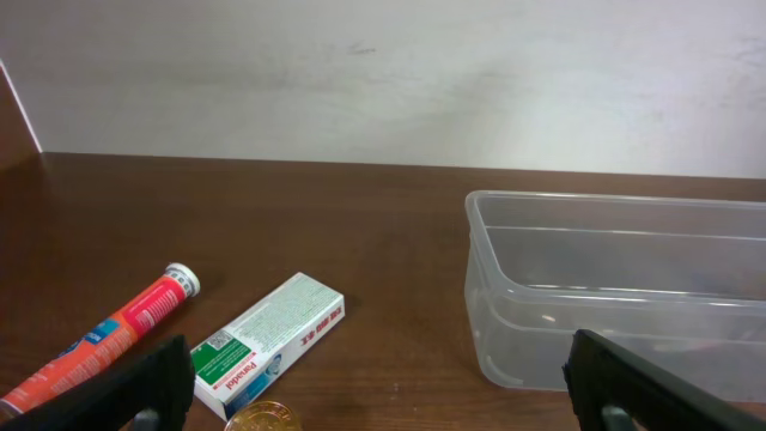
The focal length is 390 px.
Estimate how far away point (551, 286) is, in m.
0.38
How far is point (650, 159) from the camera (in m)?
0.62
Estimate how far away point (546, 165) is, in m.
0.63
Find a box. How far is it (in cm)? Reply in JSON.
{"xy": [245, 354], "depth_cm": 26.7}
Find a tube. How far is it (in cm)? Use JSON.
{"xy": [104, 343], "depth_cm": 27.6}
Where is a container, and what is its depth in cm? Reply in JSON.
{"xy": [637, 268], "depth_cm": 36.5}
